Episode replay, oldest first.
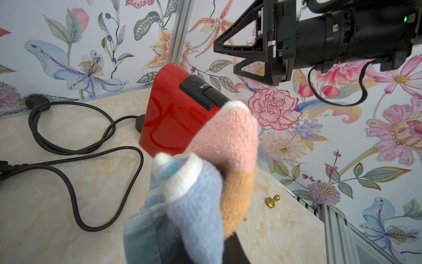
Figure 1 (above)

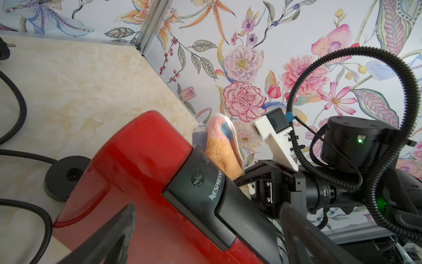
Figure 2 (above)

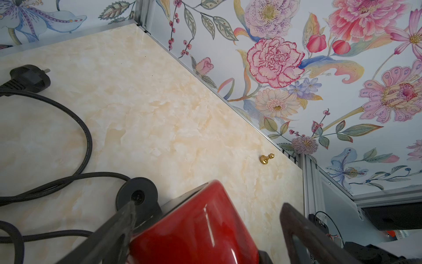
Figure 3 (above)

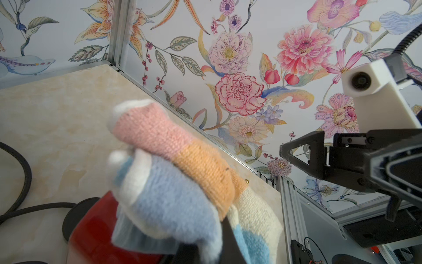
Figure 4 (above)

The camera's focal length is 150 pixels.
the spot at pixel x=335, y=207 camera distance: 23 inches.
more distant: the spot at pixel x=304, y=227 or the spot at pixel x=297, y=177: The spot at pixel x=297, y=177.
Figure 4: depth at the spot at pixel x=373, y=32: 13 inches.
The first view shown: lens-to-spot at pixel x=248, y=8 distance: 7 inches.
